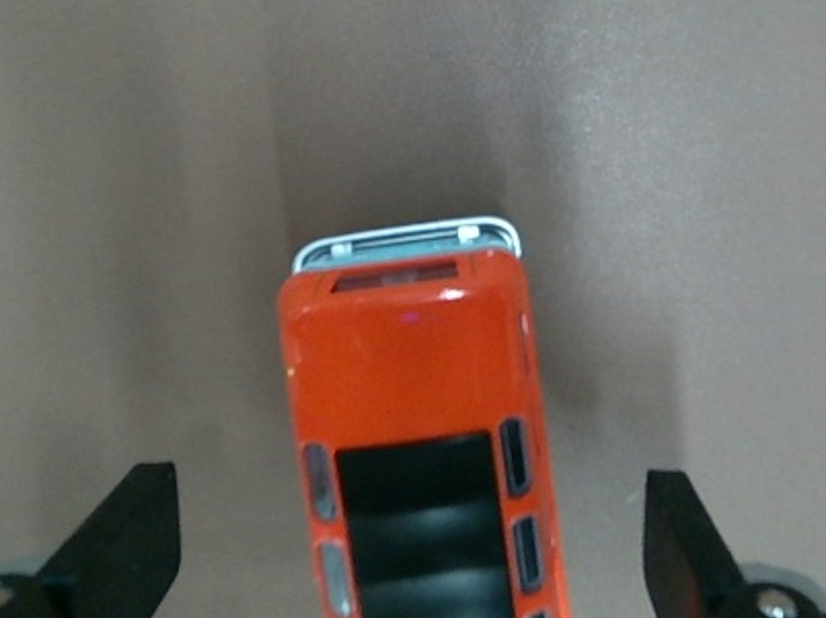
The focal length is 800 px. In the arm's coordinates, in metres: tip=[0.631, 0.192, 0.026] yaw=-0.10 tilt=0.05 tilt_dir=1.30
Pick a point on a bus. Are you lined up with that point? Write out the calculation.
Bus: pixel (422, 485)
Where the gripper would land: (419, 489)
Offset right in the image ≈ 0.002 m
Offset up in the image ≈ 0.013 m
Image right, in the arm's axes = (cos(yaw), sin(yaw)) = (cos(-0.10), sin(-0.10)) = (0.995, -0.100)
Image up, in the arm's axes = (-sin(yaw), cos(yaw)) = (0.100, 0.995)
Move = offset right * image right + offset up * image up = 0.002 * (0.995, -0.100) + 0.013 * (0.100, 0.995) = (0.003, 0.013) m
New position = tip + move = (0.631, 0.192) + (0.003, 0.013) = (0.634, 0.205) m
Distance to move = sqrt(0.003^2 + 0.013^2) = 0.013 m
Lined up (within 0.02 m)? 0.013 < 0.02, so yes
